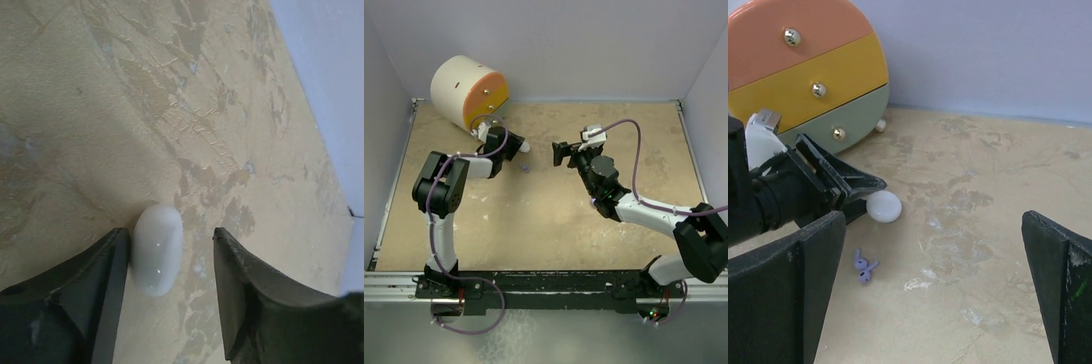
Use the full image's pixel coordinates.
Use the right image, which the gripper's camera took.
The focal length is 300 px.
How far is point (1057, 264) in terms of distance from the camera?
0.339 ft

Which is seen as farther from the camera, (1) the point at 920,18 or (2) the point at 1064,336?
(1) the point at 920,18

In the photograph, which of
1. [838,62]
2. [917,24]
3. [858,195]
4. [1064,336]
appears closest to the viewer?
[1064,336]

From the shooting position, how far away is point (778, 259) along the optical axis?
9.1 centimetres

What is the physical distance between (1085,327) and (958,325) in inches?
10.21

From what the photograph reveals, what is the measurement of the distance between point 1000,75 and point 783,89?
1.128ft

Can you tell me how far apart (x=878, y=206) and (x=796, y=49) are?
0.23 metres

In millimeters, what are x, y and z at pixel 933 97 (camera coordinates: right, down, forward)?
(49, -169, 597)

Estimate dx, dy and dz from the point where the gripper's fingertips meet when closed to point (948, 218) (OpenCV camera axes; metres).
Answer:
(0.042, 0.032, 0.262)

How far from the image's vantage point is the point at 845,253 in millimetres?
408

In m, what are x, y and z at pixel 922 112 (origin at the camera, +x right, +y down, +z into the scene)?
(0.025, -0.135, 0.582)

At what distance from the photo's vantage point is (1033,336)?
0.29 meters

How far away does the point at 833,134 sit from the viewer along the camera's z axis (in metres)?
0.48

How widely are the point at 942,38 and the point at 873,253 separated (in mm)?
366

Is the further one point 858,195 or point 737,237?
point 858,195

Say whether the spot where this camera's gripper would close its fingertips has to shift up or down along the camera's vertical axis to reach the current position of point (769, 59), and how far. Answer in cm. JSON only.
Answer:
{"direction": "up", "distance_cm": 17.2}

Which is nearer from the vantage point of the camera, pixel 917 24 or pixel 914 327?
pixel 914 327

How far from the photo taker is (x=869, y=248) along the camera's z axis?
1.328 ft

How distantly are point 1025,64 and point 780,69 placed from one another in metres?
0.37

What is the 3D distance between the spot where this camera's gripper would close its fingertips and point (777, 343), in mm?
83

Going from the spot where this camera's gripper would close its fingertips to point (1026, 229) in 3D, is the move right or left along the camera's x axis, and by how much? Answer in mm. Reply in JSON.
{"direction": "right", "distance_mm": 44}

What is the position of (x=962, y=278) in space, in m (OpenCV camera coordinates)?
(0.062, 0.116, 0.350)

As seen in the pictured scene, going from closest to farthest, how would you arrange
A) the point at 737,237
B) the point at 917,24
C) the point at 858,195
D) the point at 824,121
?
1. the point at 737,237
2. the point at 858,195
3. the point at 824,121
4. the point at 917,24

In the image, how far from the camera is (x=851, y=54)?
0.43 metres

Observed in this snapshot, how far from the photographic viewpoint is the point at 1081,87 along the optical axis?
18.12 inches

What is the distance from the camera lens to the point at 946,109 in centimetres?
59.1

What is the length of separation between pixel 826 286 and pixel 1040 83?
48.6cm
